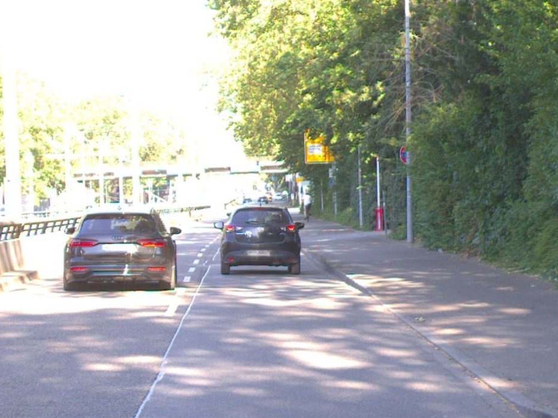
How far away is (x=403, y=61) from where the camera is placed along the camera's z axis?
5800 centimetres

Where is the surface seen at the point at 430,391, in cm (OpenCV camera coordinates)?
(127, 152, 1722)

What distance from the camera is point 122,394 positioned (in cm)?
1682

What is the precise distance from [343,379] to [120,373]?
81.8 inches

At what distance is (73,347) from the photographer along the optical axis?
2196cm

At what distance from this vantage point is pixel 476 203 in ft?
157

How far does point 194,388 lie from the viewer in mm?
17470

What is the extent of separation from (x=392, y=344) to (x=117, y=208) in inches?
521

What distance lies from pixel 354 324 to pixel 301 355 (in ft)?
17.5

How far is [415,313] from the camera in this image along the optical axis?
1098 inches

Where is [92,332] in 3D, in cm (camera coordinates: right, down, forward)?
(-218, 144, 2412)

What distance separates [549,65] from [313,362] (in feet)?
39.9

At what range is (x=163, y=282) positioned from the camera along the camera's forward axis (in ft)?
112

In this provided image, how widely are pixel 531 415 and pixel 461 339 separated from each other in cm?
744

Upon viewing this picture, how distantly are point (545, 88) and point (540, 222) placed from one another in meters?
4.00

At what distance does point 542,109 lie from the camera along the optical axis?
127 ft

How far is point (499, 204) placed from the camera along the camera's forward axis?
42988 mm

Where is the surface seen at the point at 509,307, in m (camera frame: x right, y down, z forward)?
(3.09, 1.31, 27.61)
